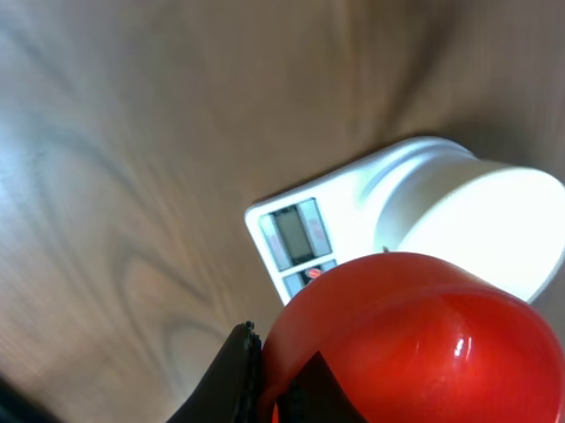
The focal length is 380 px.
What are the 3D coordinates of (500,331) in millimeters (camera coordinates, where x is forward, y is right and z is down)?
(95, 54, 30)

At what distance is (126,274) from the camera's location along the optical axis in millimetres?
333

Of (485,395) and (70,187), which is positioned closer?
(485,395)

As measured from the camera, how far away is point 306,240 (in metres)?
0.35

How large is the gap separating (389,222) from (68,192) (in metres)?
0.25

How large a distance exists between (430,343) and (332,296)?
4.0 cm

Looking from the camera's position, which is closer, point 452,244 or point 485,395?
point 485,395

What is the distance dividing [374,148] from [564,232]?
166 mm

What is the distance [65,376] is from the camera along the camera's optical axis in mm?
366

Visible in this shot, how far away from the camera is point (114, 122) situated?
27.2 centimetres

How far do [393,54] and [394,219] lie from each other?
133mm

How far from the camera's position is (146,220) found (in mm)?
314

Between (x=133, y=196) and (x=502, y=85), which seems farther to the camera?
(x=502, y=85)

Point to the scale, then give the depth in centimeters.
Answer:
[306,235], 34.5 centimeters

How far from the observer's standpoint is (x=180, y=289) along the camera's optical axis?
35.7 centimetres

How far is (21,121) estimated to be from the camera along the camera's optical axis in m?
0.25

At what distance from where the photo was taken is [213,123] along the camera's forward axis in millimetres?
293

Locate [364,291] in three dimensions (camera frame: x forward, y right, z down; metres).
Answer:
(0.080, 0.017, 0.017)
